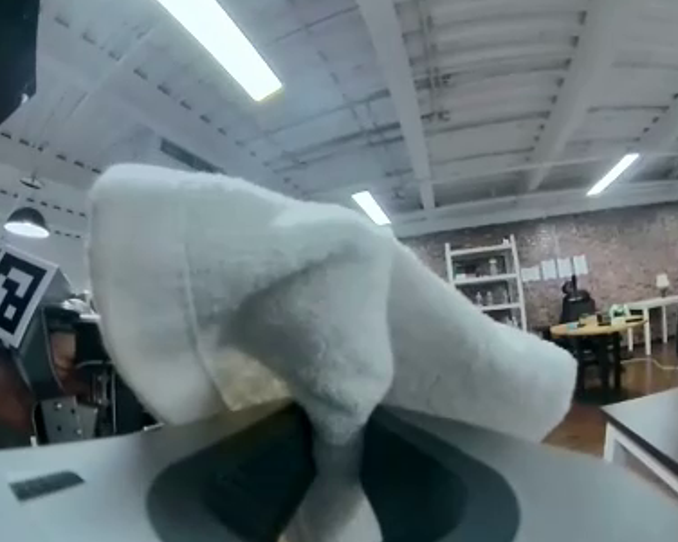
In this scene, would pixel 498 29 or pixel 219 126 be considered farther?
pixel 219 126

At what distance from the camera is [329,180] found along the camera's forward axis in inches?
150.55

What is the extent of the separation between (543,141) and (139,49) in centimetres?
418.6

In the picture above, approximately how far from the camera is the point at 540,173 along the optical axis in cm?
314.0

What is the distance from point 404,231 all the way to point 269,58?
3.657 meters

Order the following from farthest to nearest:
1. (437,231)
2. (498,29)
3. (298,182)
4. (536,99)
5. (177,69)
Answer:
(437,231) → (298,182) → (536,99) → (177,69) → (498,29)

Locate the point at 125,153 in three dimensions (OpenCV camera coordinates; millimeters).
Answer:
(-2366, -1279, 2420)

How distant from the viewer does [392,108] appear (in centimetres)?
240.1

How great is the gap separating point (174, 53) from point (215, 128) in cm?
96.5

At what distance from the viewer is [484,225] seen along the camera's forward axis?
4368 millimetres

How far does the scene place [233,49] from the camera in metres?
1.119

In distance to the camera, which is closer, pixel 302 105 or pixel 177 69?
pixel 177 69

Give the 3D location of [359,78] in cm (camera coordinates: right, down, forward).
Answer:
(17.3, -163.1, 200.7)

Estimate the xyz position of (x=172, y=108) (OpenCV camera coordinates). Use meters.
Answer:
(-1.491, -1.436, 1.988)

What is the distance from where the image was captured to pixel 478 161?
3.396 metres

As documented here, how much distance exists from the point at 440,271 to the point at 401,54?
365.8 centimetres

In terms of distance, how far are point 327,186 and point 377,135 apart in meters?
1.329

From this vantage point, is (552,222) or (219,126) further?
(552,222)

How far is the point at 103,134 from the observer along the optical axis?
7.138ft

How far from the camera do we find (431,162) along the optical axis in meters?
3.482

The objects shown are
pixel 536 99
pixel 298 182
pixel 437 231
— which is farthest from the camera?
pixel 437 231

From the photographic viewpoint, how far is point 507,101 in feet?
7.296

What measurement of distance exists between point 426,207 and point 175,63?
3.713 metres
